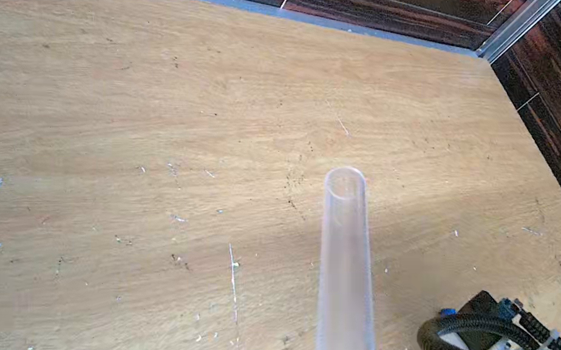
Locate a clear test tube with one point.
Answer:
(345,269)

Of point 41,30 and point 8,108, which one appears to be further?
point 41,30

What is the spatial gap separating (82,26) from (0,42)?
6.4 centimetres

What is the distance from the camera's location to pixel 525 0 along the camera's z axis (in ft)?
2.36

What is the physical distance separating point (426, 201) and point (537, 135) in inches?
16.47

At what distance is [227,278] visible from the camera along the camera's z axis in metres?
0.33

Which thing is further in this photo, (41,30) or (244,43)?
(244,43)

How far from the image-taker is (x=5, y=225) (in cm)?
28.6

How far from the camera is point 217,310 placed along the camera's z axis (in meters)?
0.31

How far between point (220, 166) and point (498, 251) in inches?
15.03

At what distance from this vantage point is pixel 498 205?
0.56 m

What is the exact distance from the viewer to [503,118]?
0.72 meters

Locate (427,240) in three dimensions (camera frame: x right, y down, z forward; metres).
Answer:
(0.173, 0.072, 0.457)

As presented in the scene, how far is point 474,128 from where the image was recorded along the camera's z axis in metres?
0.64

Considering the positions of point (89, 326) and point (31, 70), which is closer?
point (89, 326)

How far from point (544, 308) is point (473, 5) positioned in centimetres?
48.0

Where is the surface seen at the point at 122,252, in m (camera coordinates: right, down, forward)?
(-0.109, 0.053, 0.308)

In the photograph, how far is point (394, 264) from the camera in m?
0.42
